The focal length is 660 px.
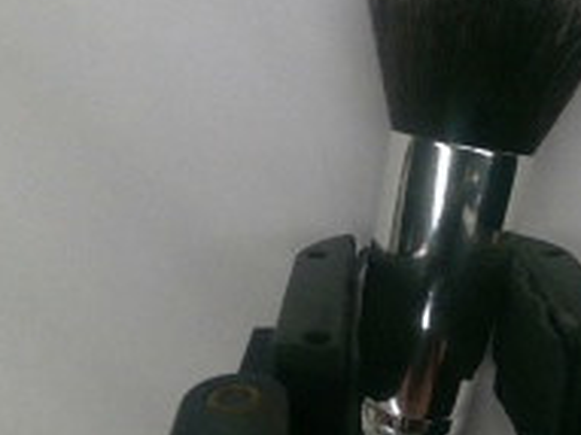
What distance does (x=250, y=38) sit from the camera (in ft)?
0.361

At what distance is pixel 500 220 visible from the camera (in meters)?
0.078

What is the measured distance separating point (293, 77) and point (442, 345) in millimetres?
52

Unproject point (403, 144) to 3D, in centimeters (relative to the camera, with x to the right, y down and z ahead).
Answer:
(1.4, -0.9, 8.0)

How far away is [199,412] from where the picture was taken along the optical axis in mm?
66

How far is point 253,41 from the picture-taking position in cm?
11.0

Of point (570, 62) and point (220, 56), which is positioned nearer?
point (570, 62)

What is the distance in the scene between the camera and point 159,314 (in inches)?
4.76

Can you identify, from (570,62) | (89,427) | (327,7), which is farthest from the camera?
(89,427)

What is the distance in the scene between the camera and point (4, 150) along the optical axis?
120 millimetres

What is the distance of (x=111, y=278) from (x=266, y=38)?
0.164ft

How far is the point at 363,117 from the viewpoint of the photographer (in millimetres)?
109

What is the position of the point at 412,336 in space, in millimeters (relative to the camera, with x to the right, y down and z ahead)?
(15, 15, 81)

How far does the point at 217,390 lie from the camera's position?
2.74 inches

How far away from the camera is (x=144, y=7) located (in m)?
0.112

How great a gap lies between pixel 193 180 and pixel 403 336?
0.050 metres

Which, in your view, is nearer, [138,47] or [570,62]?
[570,62]

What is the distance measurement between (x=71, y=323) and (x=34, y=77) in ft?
0.142

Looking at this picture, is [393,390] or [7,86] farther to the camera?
[7,86]

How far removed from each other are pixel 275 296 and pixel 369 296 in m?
0.035

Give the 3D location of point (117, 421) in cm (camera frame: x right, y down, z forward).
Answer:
(-3.2, 3.8, 12.6)

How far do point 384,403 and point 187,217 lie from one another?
0.165 feet

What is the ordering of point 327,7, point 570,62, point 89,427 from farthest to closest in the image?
point 89,427, point 327,7, point 570,62
